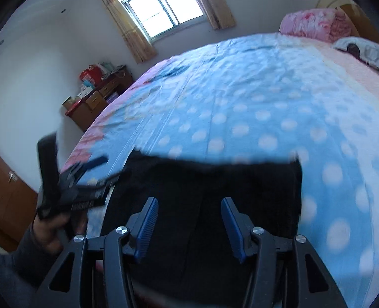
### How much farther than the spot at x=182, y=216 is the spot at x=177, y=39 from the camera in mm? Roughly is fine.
1623

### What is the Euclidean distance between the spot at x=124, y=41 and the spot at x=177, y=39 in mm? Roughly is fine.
898

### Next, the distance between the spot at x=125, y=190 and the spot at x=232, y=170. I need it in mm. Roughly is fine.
185

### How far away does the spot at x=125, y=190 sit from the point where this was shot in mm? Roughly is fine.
246

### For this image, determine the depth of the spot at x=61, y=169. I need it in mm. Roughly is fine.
1628

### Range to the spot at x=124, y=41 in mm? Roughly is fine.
1820

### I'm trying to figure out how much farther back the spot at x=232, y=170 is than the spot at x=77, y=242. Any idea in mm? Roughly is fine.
107

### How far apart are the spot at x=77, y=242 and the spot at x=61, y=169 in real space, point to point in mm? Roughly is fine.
2387

